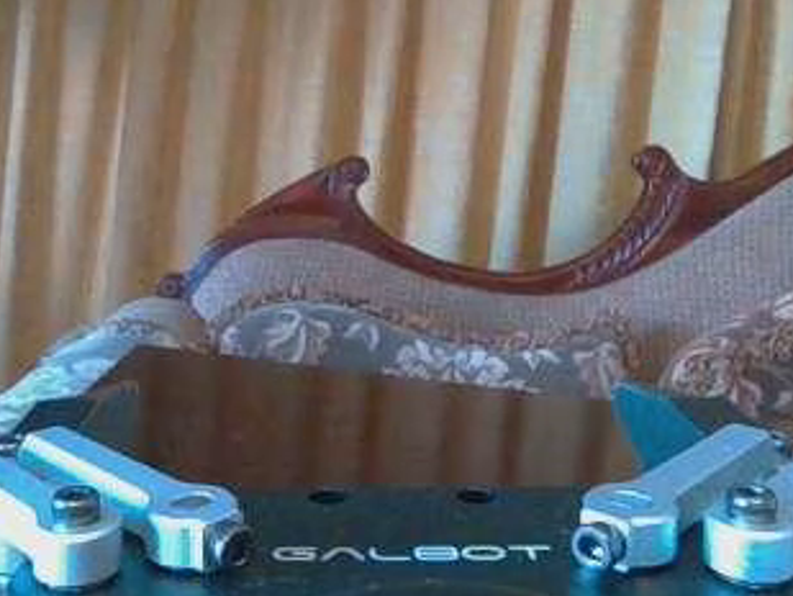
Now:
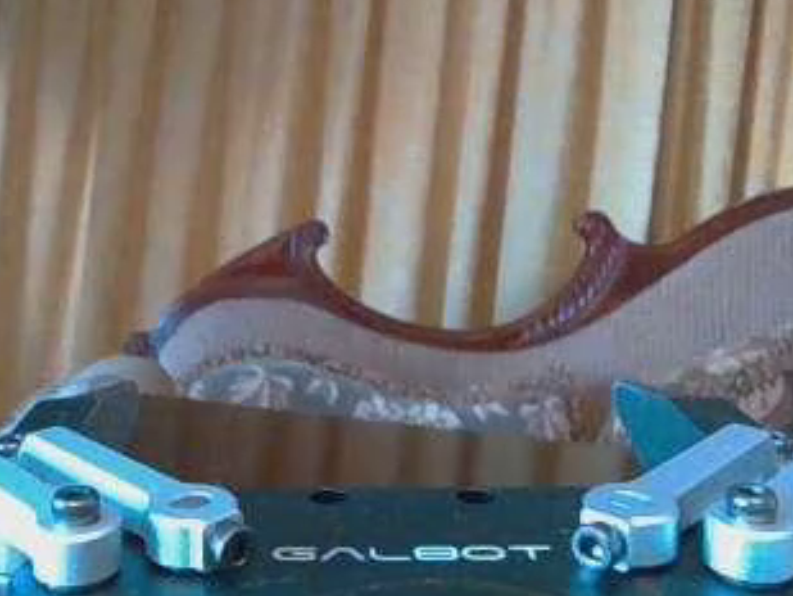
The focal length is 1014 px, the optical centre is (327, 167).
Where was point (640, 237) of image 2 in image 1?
[702, 173]
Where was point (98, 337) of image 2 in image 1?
[131, 278]
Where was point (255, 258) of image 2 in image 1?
[292, 196]
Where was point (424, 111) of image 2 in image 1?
[471, 41]
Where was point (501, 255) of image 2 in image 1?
[552, 193]
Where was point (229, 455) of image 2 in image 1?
[249, 425]
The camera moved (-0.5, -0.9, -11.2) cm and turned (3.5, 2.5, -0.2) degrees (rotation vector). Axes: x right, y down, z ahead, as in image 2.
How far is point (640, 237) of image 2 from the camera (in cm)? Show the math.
Same point in image 1: (702, 173)
Lens distortion: small
Without the rotation = (702, 173) rotated by (-3.5, -2.5, 0.2) degrees = (653, 236)
Shift in x = 653 − 640 = 13 px
Pixels from centre = 653 − 327 = 326 px
Depth = (focal length × move right − pixels from centre × move ahead) ÷ shift = (1014 × (-0.5) − 326 × (-11.2)) ÷ 13 = (-507 − (-3651.2)) ÷ 13 = 3144.2 ÷ 13 = 241.9 cm
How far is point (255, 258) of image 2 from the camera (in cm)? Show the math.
Same point in image 1: (292, 196)
Lens distortion: small
Without the rotation = (292, 196) rotated by (-3.5, -2.5, 0.2) degrees = (247, 258)
Shift in x = 247 − 255 = -8 px, too small to triangulate
Depth by eye ≈ 201.0 cm
